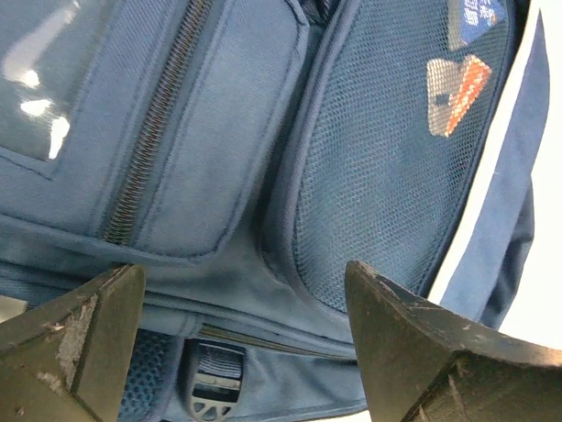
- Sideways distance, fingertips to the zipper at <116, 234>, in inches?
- 1.6 in left
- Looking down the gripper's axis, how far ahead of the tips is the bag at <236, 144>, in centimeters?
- 2.9 cm
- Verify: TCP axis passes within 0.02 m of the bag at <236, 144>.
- no
